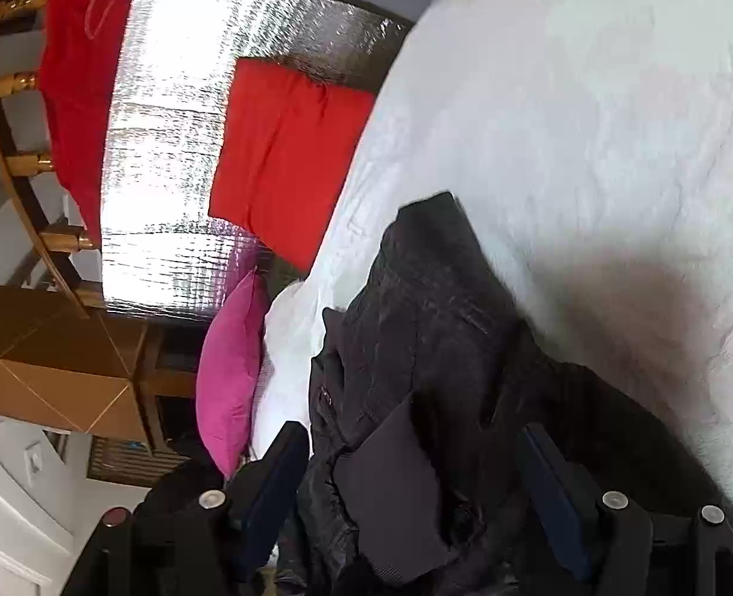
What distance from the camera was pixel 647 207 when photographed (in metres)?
0.126

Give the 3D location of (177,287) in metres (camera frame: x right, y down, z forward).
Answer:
(-0.577, -0.040, 1.005)

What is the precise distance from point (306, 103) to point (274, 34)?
23.6 centimetres

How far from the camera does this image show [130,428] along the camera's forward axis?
1.055 metres

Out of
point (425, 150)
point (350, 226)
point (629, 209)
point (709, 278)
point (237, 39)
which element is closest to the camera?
point (709, 278)

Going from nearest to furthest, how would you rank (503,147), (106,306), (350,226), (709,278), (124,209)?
(709,278) → (503,147) → (350,226) → (124,209) → (106,306)

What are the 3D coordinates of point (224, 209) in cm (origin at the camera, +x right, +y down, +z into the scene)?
(-35.5, -22.4, 84.4)

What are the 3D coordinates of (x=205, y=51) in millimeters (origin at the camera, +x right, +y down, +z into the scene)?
(-375, -555, 622)

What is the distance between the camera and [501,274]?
0.218 m

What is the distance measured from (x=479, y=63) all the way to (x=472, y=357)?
0.864ft

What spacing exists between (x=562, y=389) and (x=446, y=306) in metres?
0.079

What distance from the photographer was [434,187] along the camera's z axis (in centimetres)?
30.4

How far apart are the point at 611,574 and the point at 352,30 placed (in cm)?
89.8

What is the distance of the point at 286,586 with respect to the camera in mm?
400

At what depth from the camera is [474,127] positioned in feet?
0.854

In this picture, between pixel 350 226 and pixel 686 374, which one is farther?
pixel 350 226

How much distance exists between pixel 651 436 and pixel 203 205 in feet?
3.278

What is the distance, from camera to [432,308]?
0.200 meters

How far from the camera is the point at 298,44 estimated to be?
0.662m

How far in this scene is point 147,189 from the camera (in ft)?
2.629

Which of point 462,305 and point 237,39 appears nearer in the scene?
point 462,305

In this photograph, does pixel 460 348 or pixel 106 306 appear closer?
pixel 460 348

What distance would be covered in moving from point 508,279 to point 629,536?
18.0 cm
